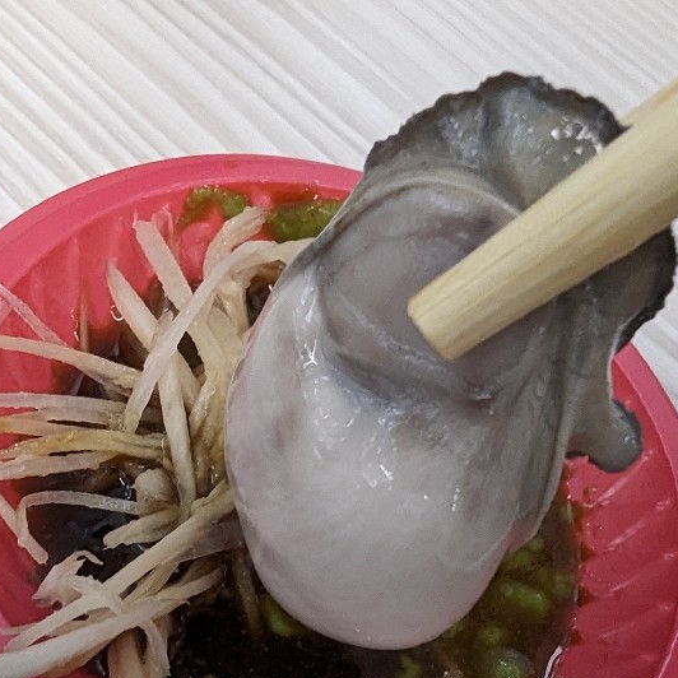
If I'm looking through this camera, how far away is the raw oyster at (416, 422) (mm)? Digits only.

123

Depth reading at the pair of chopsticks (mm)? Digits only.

90

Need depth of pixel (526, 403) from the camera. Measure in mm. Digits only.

118

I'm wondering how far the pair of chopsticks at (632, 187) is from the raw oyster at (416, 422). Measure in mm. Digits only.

39

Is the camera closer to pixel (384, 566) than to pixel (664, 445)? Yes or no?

Yes

